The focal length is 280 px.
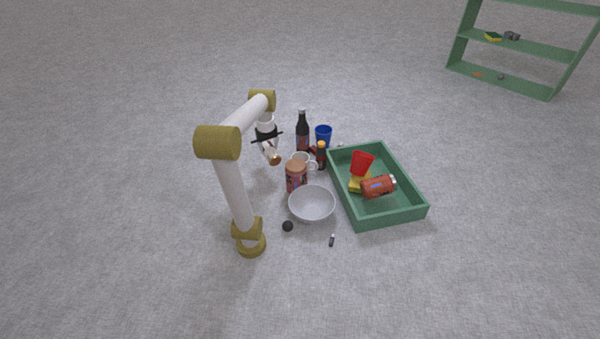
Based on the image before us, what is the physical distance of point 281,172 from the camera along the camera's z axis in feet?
3.94

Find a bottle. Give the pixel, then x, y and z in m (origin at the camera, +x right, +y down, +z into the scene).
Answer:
(320, 155), at (0.084, -0.056, 1.144)

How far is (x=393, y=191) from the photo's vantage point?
1.01 metres

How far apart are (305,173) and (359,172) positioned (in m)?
0.21

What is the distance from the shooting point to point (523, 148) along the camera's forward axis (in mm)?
1274

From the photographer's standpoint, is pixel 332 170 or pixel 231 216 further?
pixel 332 170

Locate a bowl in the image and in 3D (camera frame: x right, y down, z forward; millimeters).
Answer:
[311,203], at (44, 129, 1065)

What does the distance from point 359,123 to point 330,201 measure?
1.913 feet

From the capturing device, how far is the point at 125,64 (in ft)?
6.85

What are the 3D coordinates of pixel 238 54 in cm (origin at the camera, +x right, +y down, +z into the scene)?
(-47.5, -88.2, 217.2)

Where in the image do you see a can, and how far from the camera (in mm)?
(271, 153), 1079 mm

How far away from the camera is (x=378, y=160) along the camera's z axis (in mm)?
1235

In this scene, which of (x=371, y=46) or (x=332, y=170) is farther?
(x=371, y=46)

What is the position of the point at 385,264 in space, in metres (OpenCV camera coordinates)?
(0.266, 0.297, 0.884)

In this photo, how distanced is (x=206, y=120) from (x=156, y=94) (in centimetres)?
48.6

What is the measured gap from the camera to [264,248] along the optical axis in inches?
36.41

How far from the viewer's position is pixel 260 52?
2.19 meters

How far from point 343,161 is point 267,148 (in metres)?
0.35

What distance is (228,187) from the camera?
677 millimetres

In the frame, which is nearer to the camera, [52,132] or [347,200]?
[347,200]
